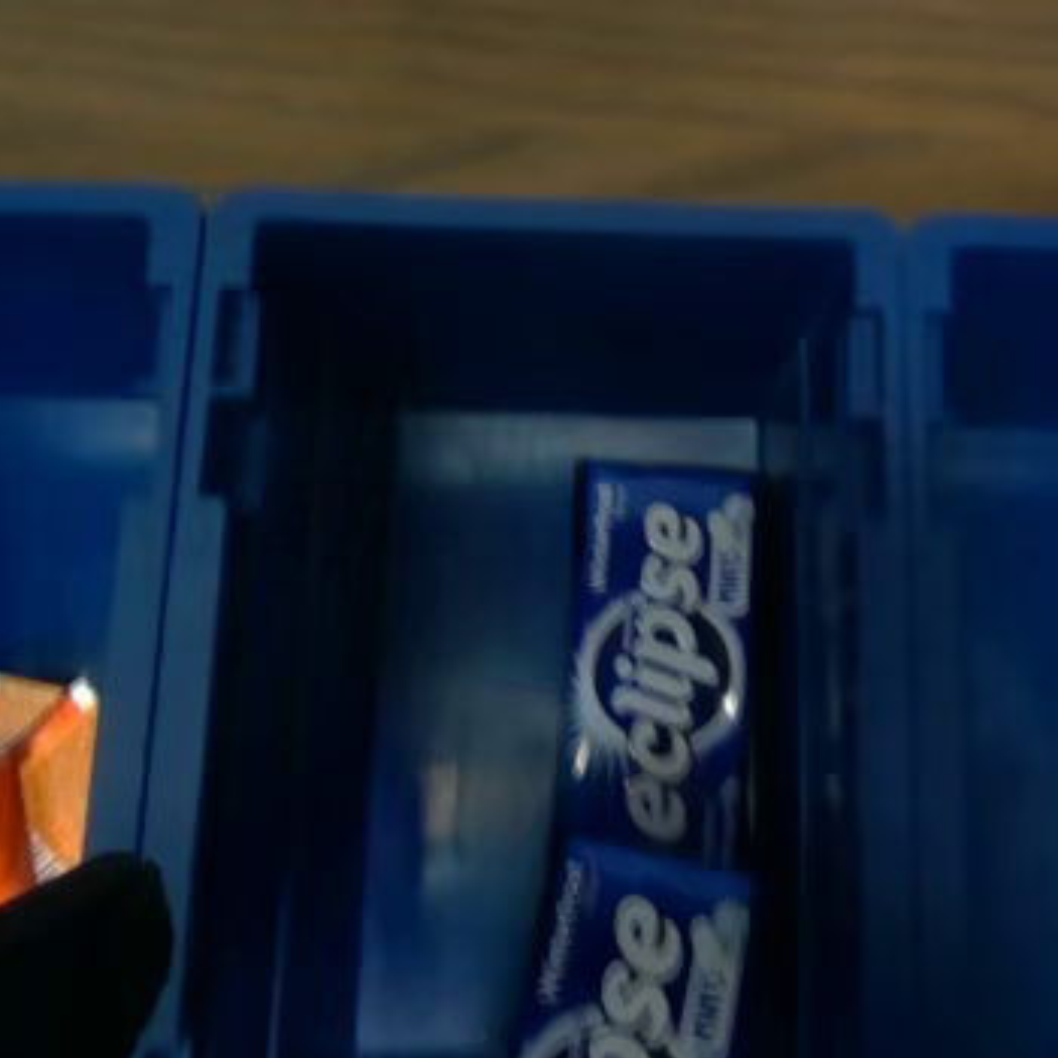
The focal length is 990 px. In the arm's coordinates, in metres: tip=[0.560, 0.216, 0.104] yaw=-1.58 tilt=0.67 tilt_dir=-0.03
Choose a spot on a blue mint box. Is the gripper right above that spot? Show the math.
Blue mint box: pixel (663, 633)
Where the gripper would land: (644, 800)
Offset right in the image: about 0.003 m
Offset up in the image: about 0.031 m
Image right, in the arm's axes = (cos(yaw), sin(yaw)) = (cos(-1.58), sin(-1.58)) = (-0.009, -1.000)
Image up, in the arm's axes = (-sin(yaw), cos(yaw)) = (1.000, -0.009)
Move = offset right * image right + offset up * image up = 0.003 * (-0.009, -1.000) + 0.031 * (1.000, -0.009) = (0.031, -0.003) m
New position = tip + move = (0.560, 0.216) + (0.031, -0.003) = (0.591, 0.213) m
Distance to move = sqrt(0.031^2 + (-0.003)^2) = 0.031 m
Lined up (within 0.02 m)? 0.031 >= 0.02, so no
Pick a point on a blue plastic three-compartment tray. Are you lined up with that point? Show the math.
Blue plastic three-compartment tray: pixel (273, 364)
Where the gripper would land: (644, 800)
Offset right in the image: about -0.057 m
Offset up in the image: about 0.064 m
Image right, in the arm's axes = (cos(yaw), sin(yaw)) = (cos(-1.58), sin(-1.58)) = (-0.009, -1.000)
Image up, in the arm's axes = (-sin(yaw), cos(yaw)) = (1.000, -0.009)
Move = offset right * image right + offset up * image up = -0.057 * (-0.009, -1.000) + 0.064 * (1.000, -0.009) = (0.065, 0.056) m
New position = tip + move = (0.560, 0.216) + (0.065, 0.056) = (0.625, 0.272) m
Distance to move = sqrt(0.065^2 + 0.056^2) = 0.086 m
Lined up (within 0.02 m)? 0.086 >= 0.02, so no
